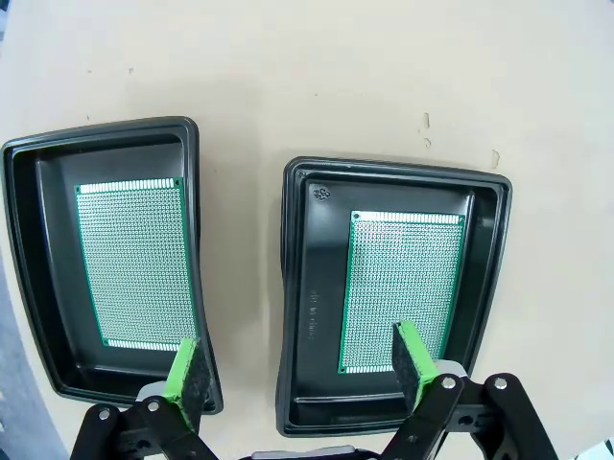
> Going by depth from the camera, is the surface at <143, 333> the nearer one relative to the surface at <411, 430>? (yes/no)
No.
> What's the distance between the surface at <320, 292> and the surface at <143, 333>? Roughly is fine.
~13cm.
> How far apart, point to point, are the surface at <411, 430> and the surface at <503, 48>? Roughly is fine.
~25cm.
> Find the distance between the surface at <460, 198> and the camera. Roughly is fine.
~22cm.
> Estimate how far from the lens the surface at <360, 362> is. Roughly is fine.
~24cm.
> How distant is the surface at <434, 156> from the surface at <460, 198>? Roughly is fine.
~3cm.
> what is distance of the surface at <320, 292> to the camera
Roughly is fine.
~22cm.
